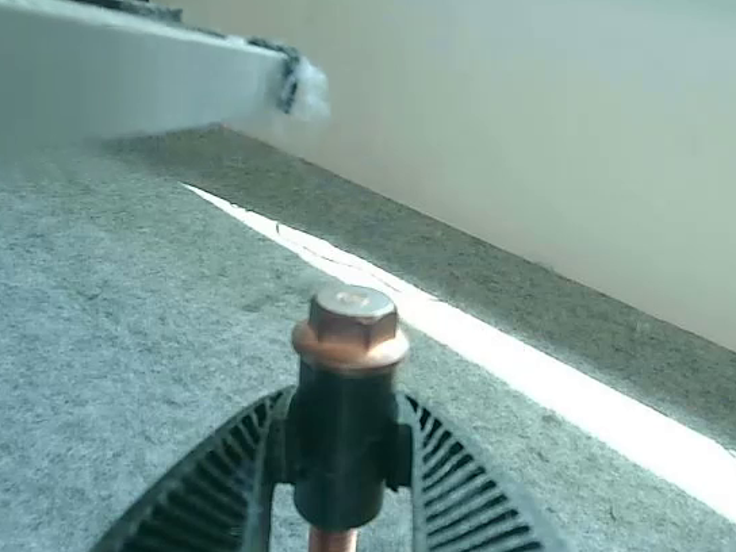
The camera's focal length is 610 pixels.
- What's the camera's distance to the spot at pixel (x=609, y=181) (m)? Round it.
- 0.45 m
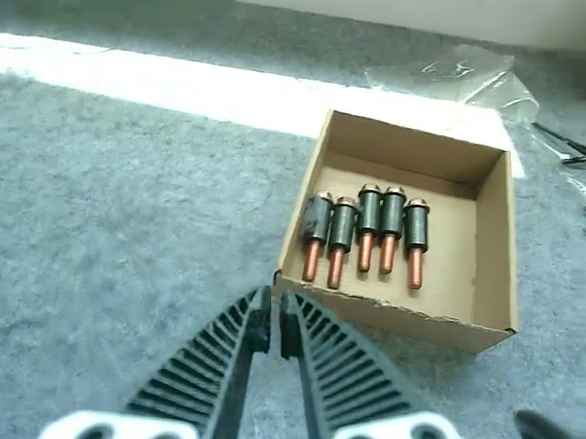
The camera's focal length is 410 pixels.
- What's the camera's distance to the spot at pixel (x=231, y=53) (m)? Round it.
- 0.43 m
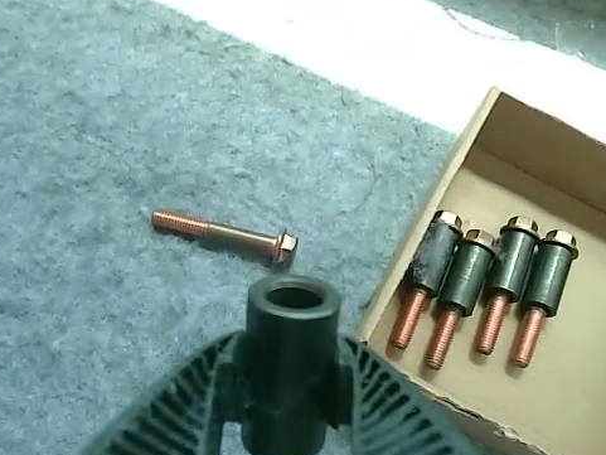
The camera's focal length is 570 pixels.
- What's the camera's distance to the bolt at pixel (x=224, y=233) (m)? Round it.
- 0.29 m
